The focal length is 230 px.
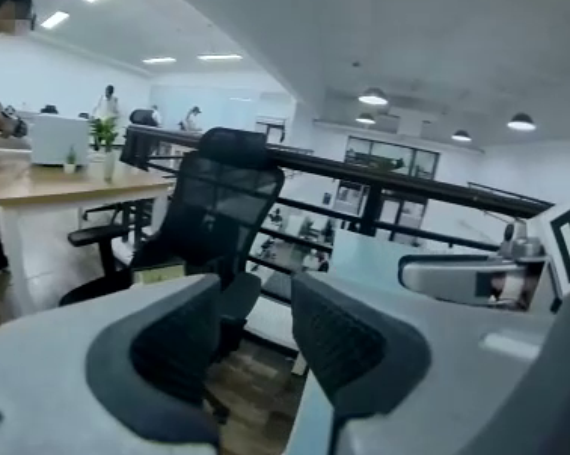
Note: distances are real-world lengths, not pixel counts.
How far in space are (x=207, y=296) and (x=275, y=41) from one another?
338.7 cm

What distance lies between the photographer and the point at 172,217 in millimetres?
937

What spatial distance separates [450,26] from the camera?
2147mm

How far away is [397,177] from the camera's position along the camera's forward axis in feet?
2.955

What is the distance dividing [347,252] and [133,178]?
1.017 m

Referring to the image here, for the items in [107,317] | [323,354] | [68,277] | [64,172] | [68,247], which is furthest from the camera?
[68,247]

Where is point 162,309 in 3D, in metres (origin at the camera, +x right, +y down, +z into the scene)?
(-0.041, 0.030, 0.073)

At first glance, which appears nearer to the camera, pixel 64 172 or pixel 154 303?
pixel 154 303

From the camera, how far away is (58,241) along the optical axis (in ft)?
4.368

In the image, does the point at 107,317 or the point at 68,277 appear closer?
the point at 107,317

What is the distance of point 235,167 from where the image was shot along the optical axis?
3.113 ft

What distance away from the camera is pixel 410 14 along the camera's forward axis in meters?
2.169

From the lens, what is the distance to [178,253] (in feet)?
2.977

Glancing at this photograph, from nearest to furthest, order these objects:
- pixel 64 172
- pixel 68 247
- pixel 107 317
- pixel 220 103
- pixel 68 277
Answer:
pixel 107 317 → pixel 64 172 → pixel 68 277 → pixel 68 247 → pixel 220 103

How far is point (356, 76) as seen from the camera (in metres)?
4.350

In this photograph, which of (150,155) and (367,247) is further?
(150,155)

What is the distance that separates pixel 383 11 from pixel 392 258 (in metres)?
3.741

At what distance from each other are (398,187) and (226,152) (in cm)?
75.7

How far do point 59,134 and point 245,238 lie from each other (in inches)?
38.40

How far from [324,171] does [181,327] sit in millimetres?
955

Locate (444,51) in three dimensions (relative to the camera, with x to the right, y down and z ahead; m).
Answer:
(2.925, -2.809, 2.778)

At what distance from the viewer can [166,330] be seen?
0.237ft

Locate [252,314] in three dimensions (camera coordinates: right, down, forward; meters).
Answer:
(-0.175, 0.497, 1.300)
